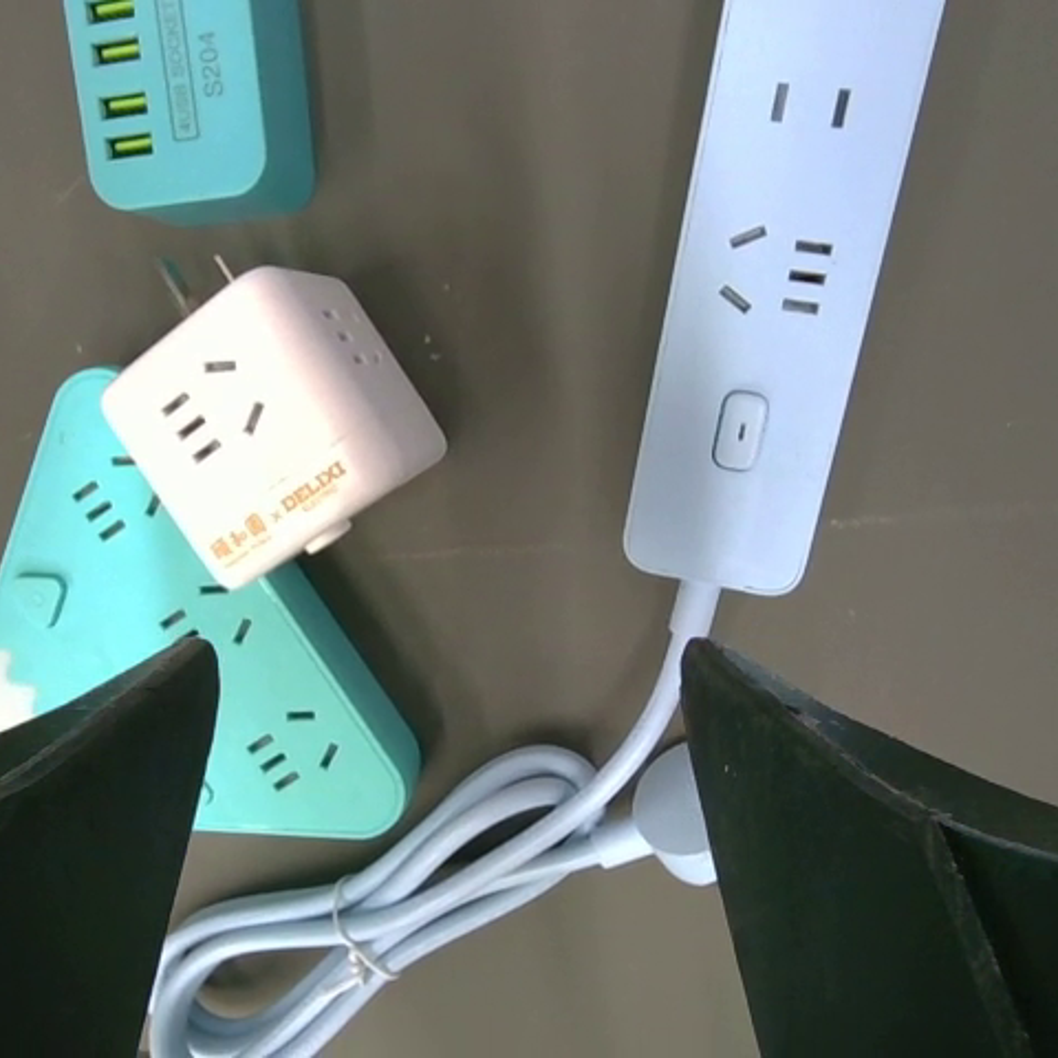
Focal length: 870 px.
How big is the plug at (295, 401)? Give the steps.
Actual size ≈ 6.9 cm
Edges: (159, 495), (383, 341)
Size in the image = √((383 − 159)² + (495 − 341)²) = 272 px
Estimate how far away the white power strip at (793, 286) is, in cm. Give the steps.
Actual size ≈ 4.3 cm
Edges: (676, 258), (869, 304)
Size in the image = √((869 − 676)² + (304 − 258)²) = 198 px
Distance from the camera = focal length × actual size ÷ size in the image = 870 × 4.3 ÷ 198 = 18.9 cm
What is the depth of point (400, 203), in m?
0.234
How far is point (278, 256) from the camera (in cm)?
24.4
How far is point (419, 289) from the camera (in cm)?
23.8
